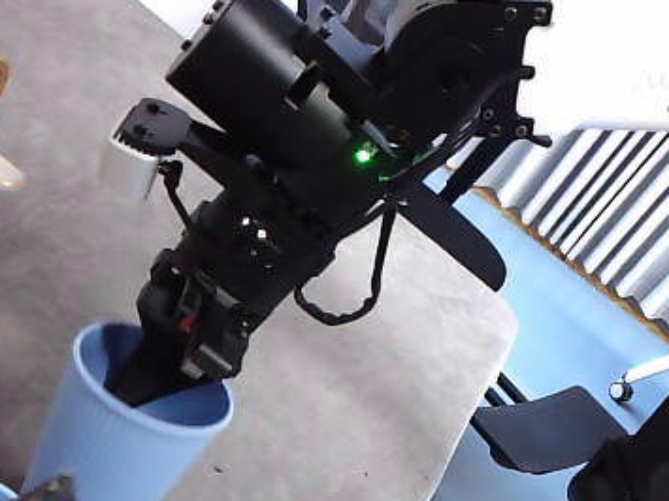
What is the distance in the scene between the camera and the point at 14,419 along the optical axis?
496 mm

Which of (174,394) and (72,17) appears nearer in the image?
(174,394)

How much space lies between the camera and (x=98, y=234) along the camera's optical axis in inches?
26.75

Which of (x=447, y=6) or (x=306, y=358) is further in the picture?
(x=306, y=358)

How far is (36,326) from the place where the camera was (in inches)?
22.27

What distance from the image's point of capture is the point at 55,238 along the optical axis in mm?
647

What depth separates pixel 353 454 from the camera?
2.070 feet

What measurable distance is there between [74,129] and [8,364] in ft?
1.020

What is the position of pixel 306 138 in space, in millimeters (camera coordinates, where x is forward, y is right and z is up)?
(361, -12, 46)

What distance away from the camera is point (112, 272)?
0.652 metres

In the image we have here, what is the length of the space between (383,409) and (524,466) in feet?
2.677

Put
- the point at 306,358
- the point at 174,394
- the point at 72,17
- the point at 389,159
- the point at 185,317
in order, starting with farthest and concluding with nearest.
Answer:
the point at 72,17 > the point at 306,358 > the point at 174,394 > the point at 185,317 > the point at 389,159

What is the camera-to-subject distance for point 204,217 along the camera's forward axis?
391mm

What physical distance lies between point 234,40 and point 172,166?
7.9 centimetres

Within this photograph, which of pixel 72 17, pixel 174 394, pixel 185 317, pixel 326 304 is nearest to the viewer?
pixel 185 317

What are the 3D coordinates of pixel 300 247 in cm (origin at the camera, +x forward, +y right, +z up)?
(38.9, -1.5, 0.1)

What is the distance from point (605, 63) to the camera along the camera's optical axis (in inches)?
14.58

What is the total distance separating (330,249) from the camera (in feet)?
1.313

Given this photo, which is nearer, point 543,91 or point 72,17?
point 543,91

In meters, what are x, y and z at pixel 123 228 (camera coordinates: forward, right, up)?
(0.701, -0.170, 0.017)

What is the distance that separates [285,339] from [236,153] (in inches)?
13.50

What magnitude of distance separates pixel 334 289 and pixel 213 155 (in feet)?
1.453

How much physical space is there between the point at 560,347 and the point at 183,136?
267.7cm
